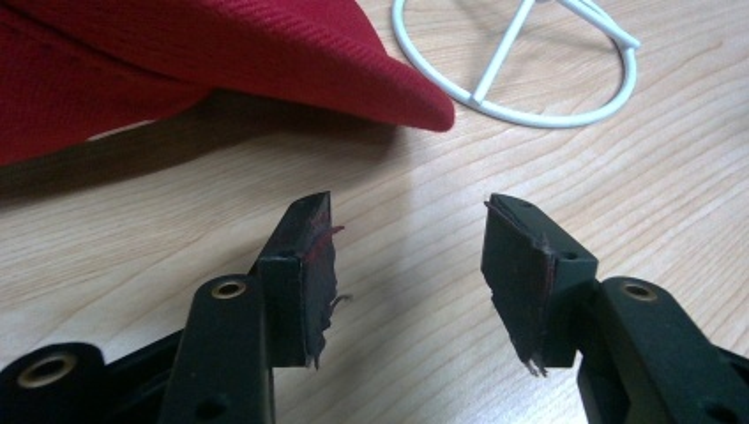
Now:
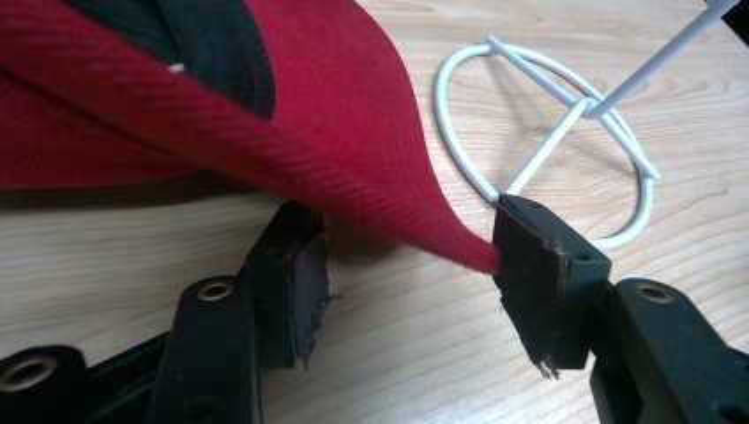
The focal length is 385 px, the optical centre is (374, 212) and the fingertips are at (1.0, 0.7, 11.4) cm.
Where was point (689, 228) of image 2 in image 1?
[684, 86]
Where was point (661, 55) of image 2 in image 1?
out of view
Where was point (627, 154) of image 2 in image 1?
[603, 32]
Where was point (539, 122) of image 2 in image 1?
[505, 25]
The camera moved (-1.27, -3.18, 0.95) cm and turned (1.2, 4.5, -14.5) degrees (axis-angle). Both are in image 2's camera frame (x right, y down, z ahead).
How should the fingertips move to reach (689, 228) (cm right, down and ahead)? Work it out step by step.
In image 1: (684, 86)
Lens distortion: small
Without the rotation = (684, 86) rotated by (-1.2, -4.5, 14.5) degrees = (655, 175)
Shift in y = 175 - 228 = -53 px
Pixels from centre = 175 - 212 = -37 px
Depth = (focal length * move down - pixels from centre * move ahead) / shift = (385 * (-3.18) - (-37) * 0.95) / (-53) = (-1224.3 - (-35.15)) / (-53) = -1189.15 / (-53) = 22.4 cm
Right of the camera ~ 18.6 cm
Down from the camera ~ 1.0 cm
From the fingertips = (right, down, depth) - fingertips = (18.6, 1.0, 22.4) - (1.0, 0.7, 11.4) = (17.6, 0.3, 11.0) cm
Between the fingers? no
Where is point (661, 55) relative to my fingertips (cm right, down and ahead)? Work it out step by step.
In image 1: out of view, so can't triangulate
Depth ~ 15.8 cm
Right of the camera = (x - centre x) * depth / focal length = (661 - 374) * 15.8 / 385 = 11.8 cm
Down from the camera = (y - centre y) * depth / focal length = (55 - 212) * 15.8 / 385 = -6.4 cm
From the fingertips = (right, down, depth) - fingertips = (11.8, -6.4, 15.8) - (1.0, 0.7, 11.4) = (10.8, -7.1, 4.4) cm
Between the fingers? no
